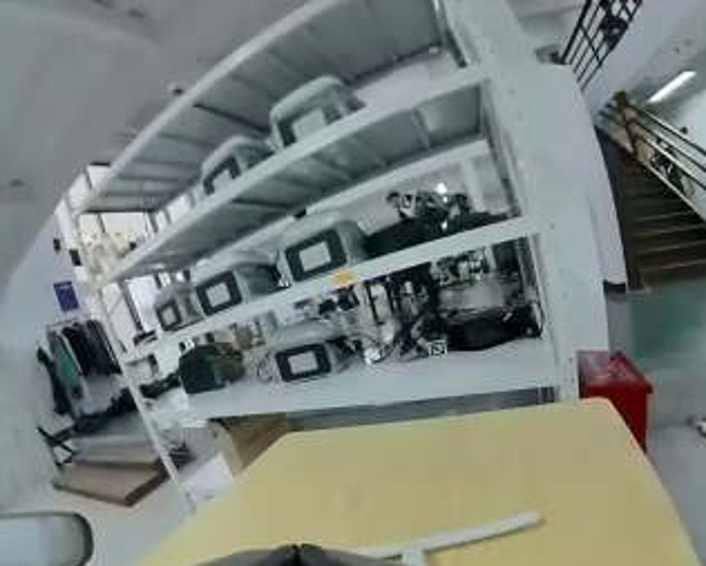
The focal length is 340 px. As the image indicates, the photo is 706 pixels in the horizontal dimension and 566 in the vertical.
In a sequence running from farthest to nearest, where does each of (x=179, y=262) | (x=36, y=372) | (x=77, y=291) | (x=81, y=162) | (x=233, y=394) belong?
(x=77, y=291) > (x=36, y=372) > (x=81, y=162) > (x=179, y=262) > (x=233, y=394)

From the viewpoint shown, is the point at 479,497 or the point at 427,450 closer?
the point at 479,497

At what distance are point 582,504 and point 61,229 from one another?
6.067 meters

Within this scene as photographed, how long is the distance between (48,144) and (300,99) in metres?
2.438

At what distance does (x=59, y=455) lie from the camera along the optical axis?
112.30 inches

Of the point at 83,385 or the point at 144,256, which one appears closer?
the point at 144,256

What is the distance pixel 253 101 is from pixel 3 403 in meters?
4.084

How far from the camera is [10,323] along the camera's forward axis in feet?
9.872

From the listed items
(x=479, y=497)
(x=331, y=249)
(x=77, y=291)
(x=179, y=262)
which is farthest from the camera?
(x=77, y=291)

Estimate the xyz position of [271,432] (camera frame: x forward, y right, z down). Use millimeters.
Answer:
(1644, -430, 791)

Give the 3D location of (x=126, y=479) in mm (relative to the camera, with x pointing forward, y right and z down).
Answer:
(1998, -1806, 1485)

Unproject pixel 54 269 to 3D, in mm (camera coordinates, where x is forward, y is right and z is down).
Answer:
(3845, -4165, -460)

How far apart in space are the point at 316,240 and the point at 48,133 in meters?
2.491

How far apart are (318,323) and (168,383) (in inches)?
178.17

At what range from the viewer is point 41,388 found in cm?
304.3

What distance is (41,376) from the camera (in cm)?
310.0

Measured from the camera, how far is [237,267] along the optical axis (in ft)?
4.401

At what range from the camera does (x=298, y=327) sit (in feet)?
4.655

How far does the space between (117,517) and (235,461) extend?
4.109 feet

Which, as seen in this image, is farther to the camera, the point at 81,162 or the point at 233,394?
the point at 81,162

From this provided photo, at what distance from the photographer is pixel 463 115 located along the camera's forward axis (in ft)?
4.019

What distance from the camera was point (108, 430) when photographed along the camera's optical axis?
126.84 inches

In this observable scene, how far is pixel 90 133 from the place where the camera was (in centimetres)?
213.1
